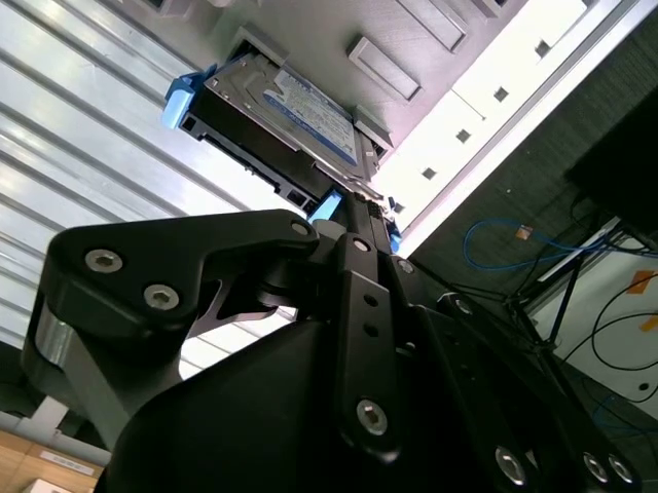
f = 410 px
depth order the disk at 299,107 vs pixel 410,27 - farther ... pixel 410,27
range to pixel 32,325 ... 80 millimetres
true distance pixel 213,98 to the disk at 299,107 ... 69 millimetres
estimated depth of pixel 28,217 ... 362 millimetres
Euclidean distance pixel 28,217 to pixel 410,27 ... 360 millimetres
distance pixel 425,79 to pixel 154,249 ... 265 millimetres
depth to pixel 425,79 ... 294 millimetres
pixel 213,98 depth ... 160 millimetres
